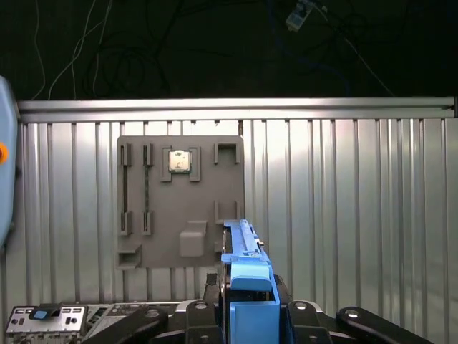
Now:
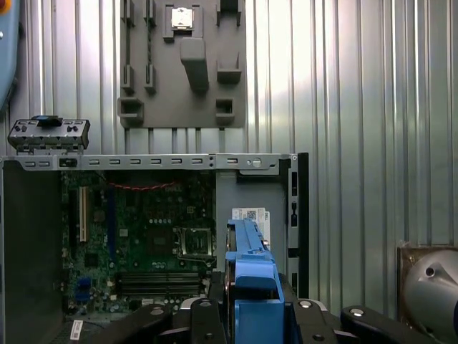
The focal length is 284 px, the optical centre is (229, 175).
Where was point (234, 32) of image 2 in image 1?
[232, 170]
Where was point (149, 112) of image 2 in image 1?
[147, 253]
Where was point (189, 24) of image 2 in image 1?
[187, 167]
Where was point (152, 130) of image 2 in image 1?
[150, 269]
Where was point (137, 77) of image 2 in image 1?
[134, 219]
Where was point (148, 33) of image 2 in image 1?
[145, 178]
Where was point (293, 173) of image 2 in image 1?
out of view
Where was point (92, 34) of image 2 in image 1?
[89, 172]
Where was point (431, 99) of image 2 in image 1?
[427, 230]
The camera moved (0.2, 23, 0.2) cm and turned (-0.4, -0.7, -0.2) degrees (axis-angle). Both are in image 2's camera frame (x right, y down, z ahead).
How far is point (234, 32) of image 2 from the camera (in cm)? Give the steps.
Same point in image 1: (232, 170)
Lens distortion: small
With the camera's turn undone = (232, 170) rotated by (0.4, 0.7, 0.2) degrees = (235, 168)
Disparity in y = 168 − 32 = 136 px
Pixels from centre = 168 − 175 = -7 px
Depth = (focal length × move down − pixels from centre × move ahead) ÷ disparity = (284 × 23 − (-7) × 0.2) ÷ 136 = (6532 − (-1.4)) ÷ 136 = 6533.4 ÷ 136 = 48.0 cm
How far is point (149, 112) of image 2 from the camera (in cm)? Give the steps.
Same point in image 1: (147, 253)
Lens distortion: small
With the camera's turn undone = (147, 253) rotated by (0.4, 0.7, 0.2) degrees = (151, 250)
Disparity in y = 250 − 112 = 138 px
Pixels from centre = 250 − 175 = 75 px
Depth = (focal length × move down − pixels from centre × move ahead) ÷ disparity = (284 × 23 − 75 × 0.2) ÷ 138 = (6532 − 15) ÷ 138 = 6517 ÷ 138 = 47.2 cm
